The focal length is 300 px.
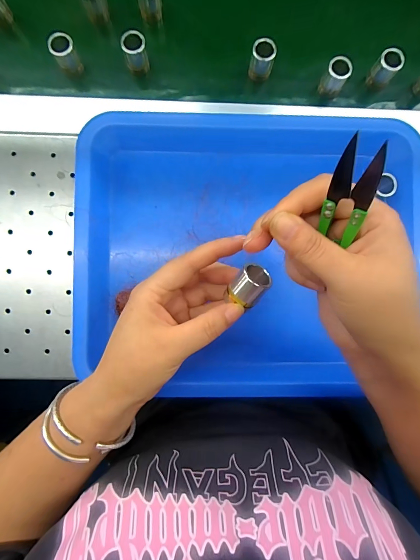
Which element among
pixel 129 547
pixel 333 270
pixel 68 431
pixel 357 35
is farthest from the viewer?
pixel 357 35

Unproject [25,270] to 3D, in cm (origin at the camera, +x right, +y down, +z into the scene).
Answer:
(-18.2, -1.0, 29.5)

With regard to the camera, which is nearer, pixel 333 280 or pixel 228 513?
pixel 333 280

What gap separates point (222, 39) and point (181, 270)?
0.28 metres

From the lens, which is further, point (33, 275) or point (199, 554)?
point (33, 275)

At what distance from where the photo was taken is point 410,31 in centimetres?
32.7

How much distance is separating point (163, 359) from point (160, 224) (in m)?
0.15

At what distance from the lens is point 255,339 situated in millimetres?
307

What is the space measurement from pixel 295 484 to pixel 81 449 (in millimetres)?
154

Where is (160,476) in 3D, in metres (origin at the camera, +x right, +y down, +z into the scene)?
(-0.035, 0.142, 0.215)

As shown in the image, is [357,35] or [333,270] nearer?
[333,270]

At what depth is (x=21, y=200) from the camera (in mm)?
297

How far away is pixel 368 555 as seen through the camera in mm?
168

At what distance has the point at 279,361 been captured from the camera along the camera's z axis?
30.4 centimetres

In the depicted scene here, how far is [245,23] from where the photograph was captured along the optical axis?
317 mm

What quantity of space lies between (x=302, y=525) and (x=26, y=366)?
27.1 centimetres

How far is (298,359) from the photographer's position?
11.80 inches

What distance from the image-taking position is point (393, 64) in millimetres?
294

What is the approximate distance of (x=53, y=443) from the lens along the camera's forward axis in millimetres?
210

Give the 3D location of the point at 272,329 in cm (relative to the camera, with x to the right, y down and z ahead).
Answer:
(6.4, 5.1, 30.5)

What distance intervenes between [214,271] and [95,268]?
0.12m

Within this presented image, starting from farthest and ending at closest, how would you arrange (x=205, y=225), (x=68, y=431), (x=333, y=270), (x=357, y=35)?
(x=357, y=35) > (x=205, y=225) > (x=68, y=431) > (x=333, y=270)
